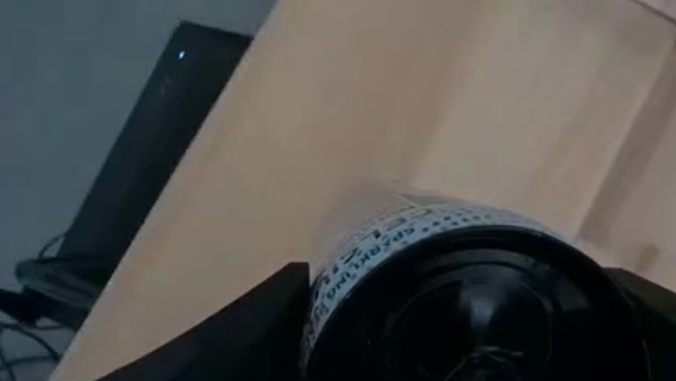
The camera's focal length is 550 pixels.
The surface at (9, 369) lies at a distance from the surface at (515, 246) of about 1455 mm.
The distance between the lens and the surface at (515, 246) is 80 mm.
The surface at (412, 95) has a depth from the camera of 284 mm.
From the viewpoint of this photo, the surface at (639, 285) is 89 mm away.
